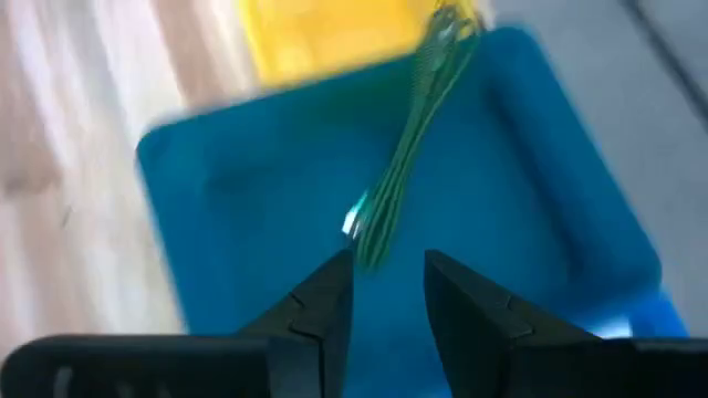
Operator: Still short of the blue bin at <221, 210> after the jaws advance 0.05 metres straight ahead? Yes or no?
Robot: Yes
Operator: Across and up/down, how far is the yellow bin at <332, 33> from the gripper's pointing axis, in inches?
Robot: Left: 1.2 inches and up: 3.2 inches
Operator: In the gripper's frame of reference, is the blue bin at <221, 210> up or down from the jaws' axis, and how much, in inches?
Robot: Down: 1.5 inches
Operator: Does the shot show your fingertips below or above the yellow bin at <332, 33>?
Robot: Below
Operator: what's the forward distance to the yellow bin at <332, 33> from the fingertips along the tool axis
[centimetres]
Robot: Roughly 21.9 centimetres
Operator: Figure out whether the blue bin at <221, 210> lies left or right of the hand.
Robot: Left
